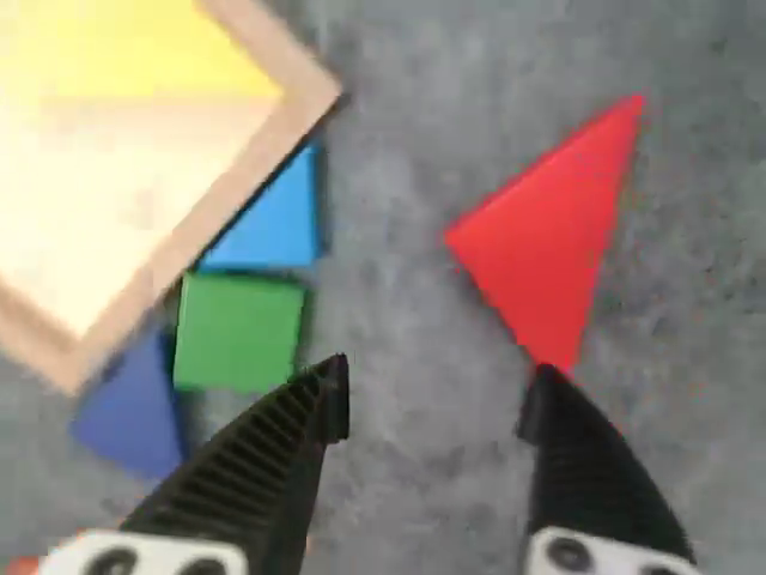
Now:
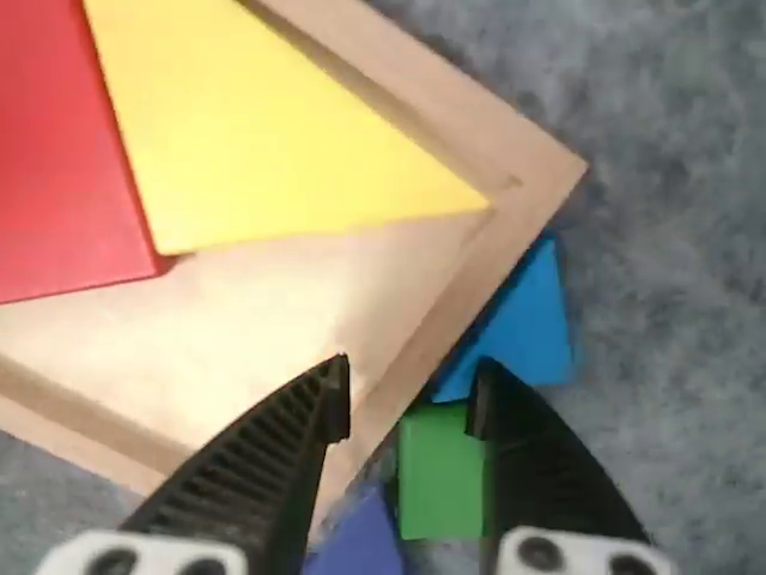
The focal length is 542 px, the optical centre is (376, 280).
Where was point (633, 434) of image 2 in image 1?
[370, 322]
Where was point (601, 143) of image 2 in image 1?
[357, 83]
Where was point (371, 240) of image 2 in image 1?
[175, 121]
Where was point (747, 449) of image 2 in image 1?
[453, 347]
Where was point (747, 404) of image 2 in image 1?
[453, 309]
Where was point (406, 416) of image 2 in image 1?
[189, 272]
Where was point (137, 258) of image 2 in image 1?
out of view
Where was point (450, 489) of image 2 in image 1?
[216, 340]
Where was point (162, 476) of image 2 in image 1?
out of view
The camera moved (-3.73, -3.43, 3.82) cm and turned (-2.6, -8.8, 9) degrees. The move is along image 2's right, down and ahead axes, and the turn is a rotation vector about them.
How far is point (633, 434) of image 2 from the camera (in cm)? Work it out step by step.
Match in image 1: (370, 322)
Lens distortion: small
Without the rotation = (370, 322) rotated by (2.6, 8.8, -9) degrees = (458, 292)
Shift in x = 458 - 633 = -175 px
Pixels from centre = 458 - 376 = 82 px
Depth = (focal length * move right - pixels from centre * move ahead) / shift = (542 * (-3.73) - 82 * 3.82) / (-175) = (-2021.66 - 313.24) / (-175) = -2334.9 / (-175) = 13.3 cm
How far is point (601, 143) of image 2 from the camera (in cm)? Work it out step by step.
Match in image 1: (357, 83)
Lens distortion: small
Without the rotation = (357, 83) rotated by (2.6, 8.8, -9) degrees = (407, 53)
Shift in x = 407 - 601 = -194 px
Pixels from centre = 407 - 376 = 31 px
Depth = (focal length * move right - pixels from centre * move ahead) / shift = (542 * (-3.73) - 31 * 3.82) / (-194) = (-2021.66 - 118.42) / (-194) = -2140.08 / (-194) = 11.0 cm
